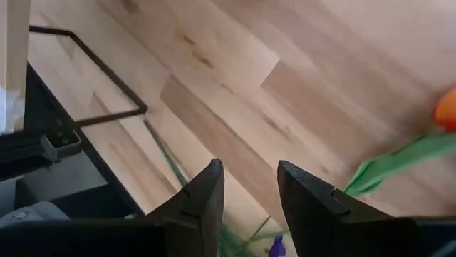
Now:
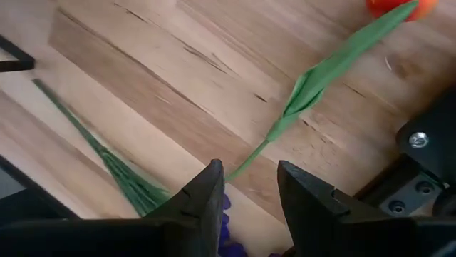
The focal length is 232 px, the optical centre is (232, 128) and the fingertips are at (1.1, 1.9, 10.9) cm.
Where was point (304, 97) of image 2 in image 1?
[365, 182]
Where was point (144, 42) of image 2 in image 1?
[230, 108]
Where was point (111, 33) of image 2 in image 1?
[206, 97]
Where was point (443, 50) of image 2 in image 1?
out of view
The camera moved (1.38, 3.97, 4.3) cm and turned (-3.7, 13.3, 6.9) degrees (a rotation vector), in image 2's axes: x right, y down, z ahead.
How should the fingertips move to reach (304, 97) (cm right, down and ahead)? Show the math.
Same point in image 1: (365, 182)
Lens distortion: small
Corrected for the turn = (365, 182) rotated by (3.7, -13.3, -6.9) degrees = (304, 150)
Parallax in y = 150 - 97 = 53 px
Pixels from centre = 150 - 128 = 22 px
Depth = (focal length · move down - pixels from centre · move ahead) / parallax = (232 · 3.97 - 22 · 4.3) / 53 = (921.04 - 94.6) / 53 = 826.44 / 53 = 15.6 cm
Right of the camera = (x - centre x) · depth / focal length = (304 - 232) · 15.6 / 232 = 4.8 cm
Down from the camera = (y - centre y) · depth / focal length = (97 - 128) · 15.6 / 232 = -2.1 cm
From the fingertips = (right, down, depth) - fingertips = (4.8, -2.1, 15.6) - (1.1, 1.9, 10.9) = (3.7, -4.0, 4.7) cm
Would closing now pinch that exact spot? no
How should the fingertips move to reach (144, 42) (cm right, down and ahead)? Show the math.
Same point in image 1: (230, 108)
Lens distortion: small
Corrected for the turn = (230, 108) rotated by (3.7, -13.3, -6.9) degrees = (171, 96)
Parallax in y = 96 - 42 = 54 px
Pixels from centre = 96 - 128 = -32 px
Depth = (focal length · move down - pixels from centre · move ahead) / parallax = (232 · 3.97 - (-32) · 4.3) / 54 = (921.04 - (-137.6)) / 54 = 1058.64 / 54 = 19.6 cm
Right of the camera = (x - centre x) · depth / focal length = (144 - 232) · 19.6 / 232 = -7.4 cm
Down from the camera = (y - centre y) · depth / focal length = (42 - 128) · 19.6 / 232 = -7.3 cm
From the fingertips = (right, down, depth) - fingertips = (-7.4, -7.3, 19.6) - (1.1, 1.9, 10.9) = (-8.5, -9.2, 8.7) cm
Would closing now pinch that exact spot? no
